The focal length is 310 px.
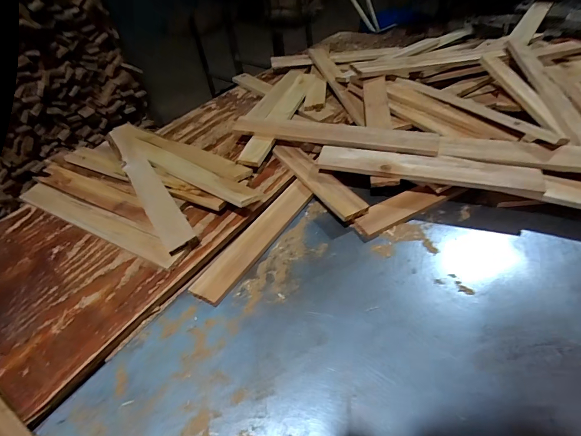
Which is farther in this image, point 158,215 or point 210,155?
point 210,155

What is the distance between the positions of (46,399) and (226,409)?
0.826ft

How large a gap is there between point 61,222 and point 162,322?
0.368m

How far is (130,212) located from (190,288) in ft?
0.781

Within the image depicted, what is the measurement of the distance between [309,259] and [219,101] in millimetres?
728

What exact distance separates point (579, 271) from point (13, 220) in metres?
1.104

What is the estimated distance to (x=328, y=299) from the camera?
0.515 m

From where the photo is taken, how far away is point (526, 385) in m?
0.415

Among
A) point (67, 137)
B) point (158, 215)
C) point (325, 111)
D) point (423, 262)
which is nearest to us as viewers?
point (423, 262)

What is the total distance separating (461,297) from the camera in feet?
1.630

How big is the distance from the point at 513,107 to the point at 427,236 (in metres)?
0.395

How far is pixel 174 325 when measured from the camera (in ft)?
1.646

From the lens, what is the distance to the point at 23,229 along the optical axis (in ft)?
2.185

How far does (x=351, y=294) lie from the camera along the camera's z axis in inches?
20.48

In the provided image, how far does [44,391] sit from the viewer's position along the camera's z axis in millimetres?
435

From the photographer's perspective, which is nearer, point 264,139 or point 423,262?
point 423,262

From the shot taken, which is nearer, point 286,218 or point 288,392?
point 288,392

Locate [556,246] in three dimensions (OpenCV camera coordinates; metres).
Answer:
(0.460, 0.050, 0.534)

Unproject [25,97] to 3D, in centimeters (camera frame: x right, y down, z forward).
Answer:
(-111.3, -50.7, 129.9)

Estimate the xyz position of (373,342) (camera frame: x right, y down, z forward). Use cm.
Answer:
(12.6, 18.8, 46.6)

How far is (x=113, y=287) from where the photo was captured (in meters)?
0.545

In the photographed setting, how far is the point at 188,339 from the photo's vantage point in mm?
486

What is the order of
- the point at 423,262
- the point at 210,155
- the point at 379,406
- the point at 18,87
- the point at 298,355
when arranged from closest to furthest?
the point at 379,406 → the point at 298,355 → the point at 423,262 → the point at 210,155 → the point at 18,87
